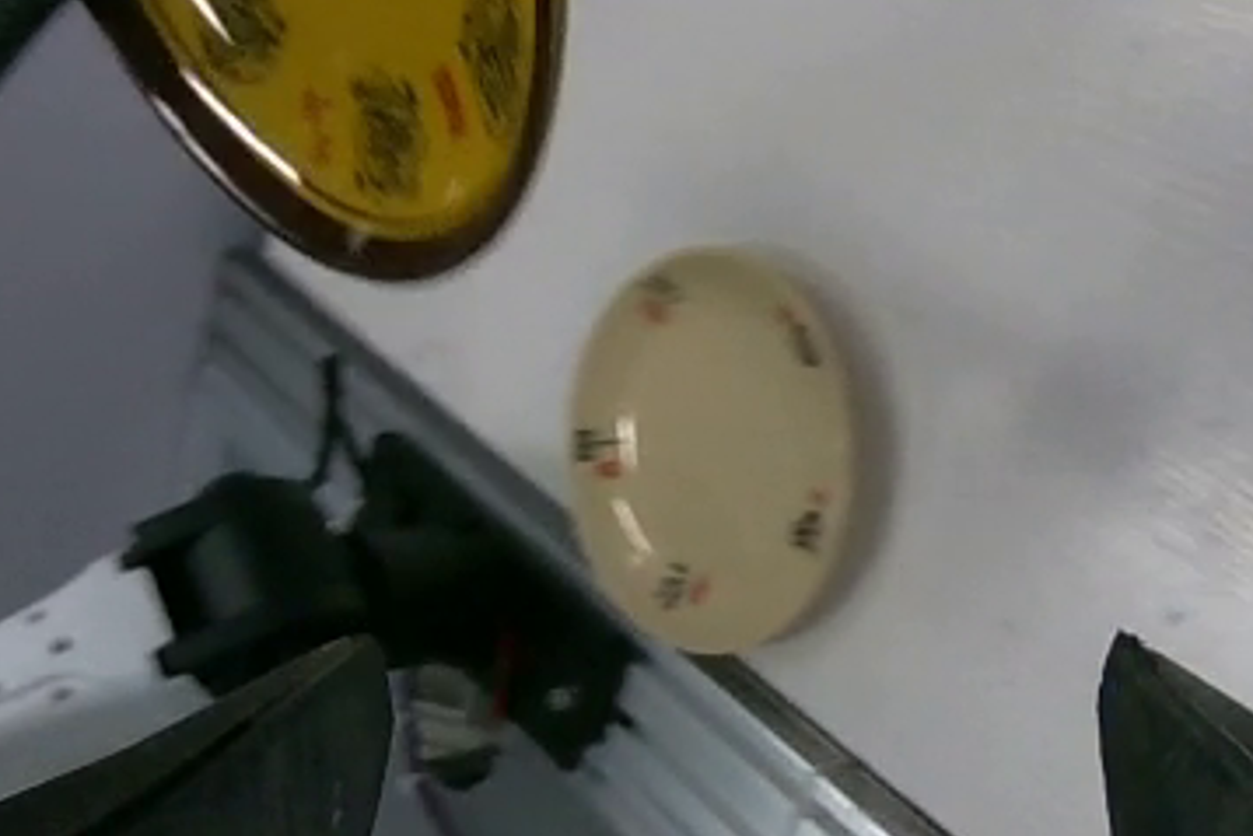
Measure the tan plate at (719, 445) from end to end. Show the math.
Actual span ≈ 15.1 cm
Edges: (715, 250), (715, 652)
Apparent span = 652 - 250 = 402 px
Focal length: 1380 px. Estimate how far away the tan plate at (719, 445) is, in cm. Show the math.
Distance = focal length × actual span / apparent span = 1380 × 15.1 / 402 = 51.8 cm
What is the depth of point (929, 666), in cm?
47.2
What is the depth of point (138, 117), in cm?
71.8
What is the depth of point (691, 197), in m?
0.539
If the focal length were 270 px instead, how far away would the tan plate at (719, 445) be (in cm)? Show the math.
Distance = focal length × actual span / apparent span = 270 × 15.1 / 402 = 10.1 cm
